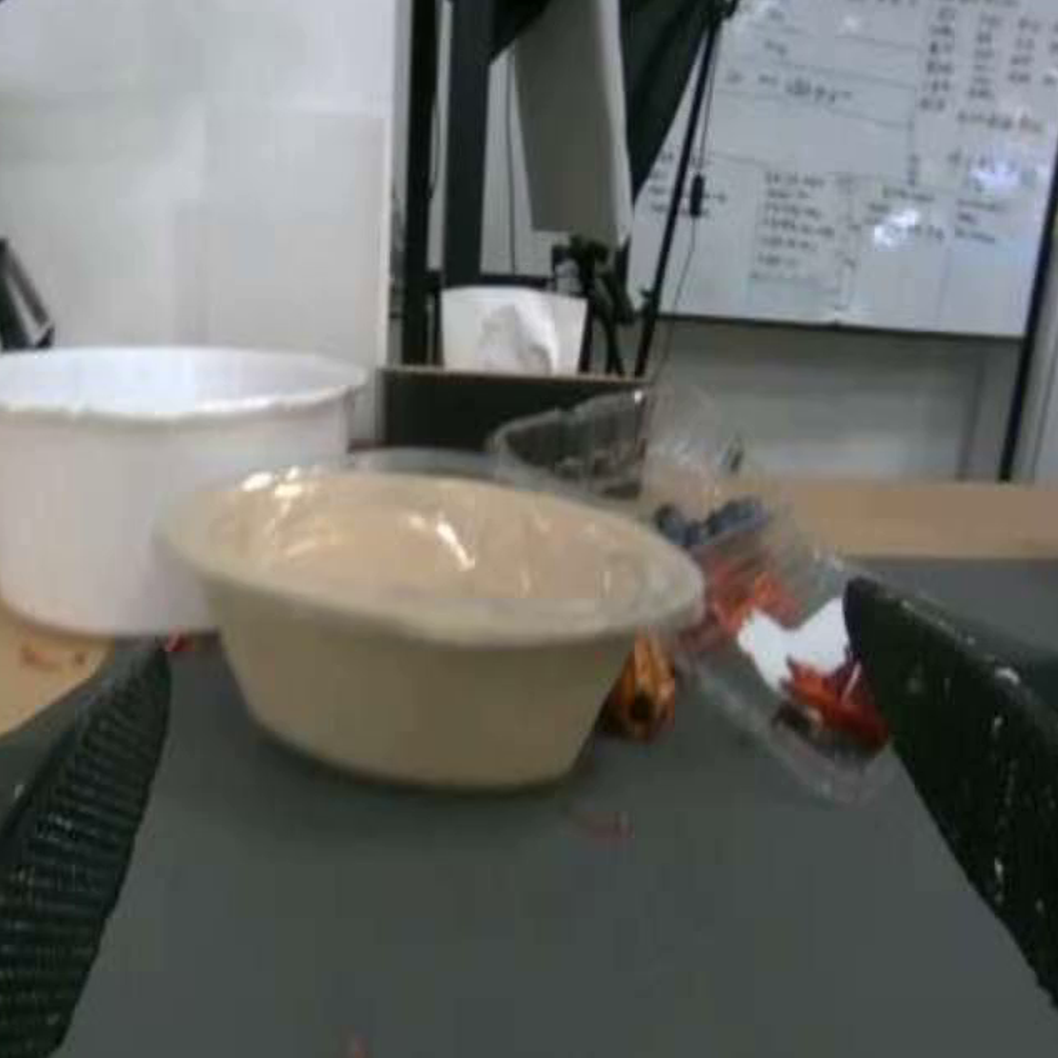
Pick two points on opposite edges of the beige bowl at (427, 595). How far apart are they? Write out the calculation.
True size ≈ 12.4 cm
Endpoints: (407, 780), (441, 477)
Apparent size = √((441 - 407)² + (780 - 477)²) = 305 px
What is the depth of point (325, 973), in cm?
23.0
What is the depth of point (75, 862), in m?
0.089
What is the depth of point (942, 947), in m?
0.250
